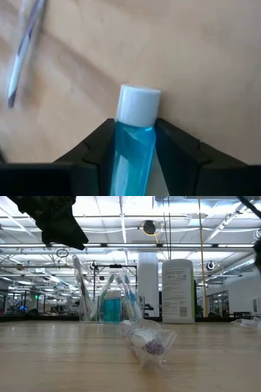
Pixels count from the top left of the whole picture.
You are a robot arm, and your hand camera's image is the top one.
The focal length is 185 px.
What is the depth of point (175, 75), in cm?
10.7
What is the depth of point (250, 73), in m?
0.09
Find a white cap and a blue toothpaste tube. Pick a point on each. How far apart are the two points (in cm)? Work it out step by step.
White cap: pixel (138, 104), depth ≈ 10.1 cm
Blue toothpaste tube: pixel (134, 145), depth ≈ 10.0 cm
Gap in the image plane ≈ 2.2 cm
Depth gap = 10.1 − 10.0 = 0.1 cm
Total distance = √(gap in the image plane² + depth gap²) = √(2.2² + 0.1²) = 2.2 cm
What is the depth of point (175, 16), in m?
0.11
